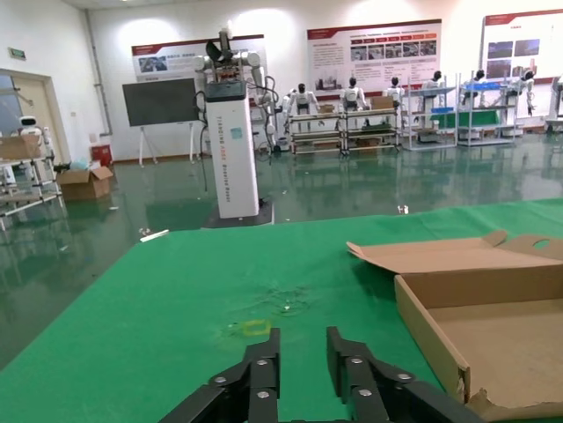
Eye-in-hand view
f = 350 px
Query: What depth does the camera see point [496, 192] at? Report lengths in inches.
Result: About 134.8 in from the camera.
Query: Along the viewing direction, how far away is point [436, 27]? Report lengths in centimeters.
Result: Roughly 612.9 cm.
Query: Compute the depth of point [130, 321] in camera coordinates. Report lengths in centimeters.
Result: About 54.1 cm.
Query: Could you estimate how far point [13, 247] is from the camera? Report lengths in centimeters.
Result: Around 322.1 cm.
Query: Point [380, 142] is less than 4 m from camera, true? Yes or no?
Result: No
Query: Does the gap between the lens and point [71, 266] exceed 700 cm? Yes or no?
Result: No
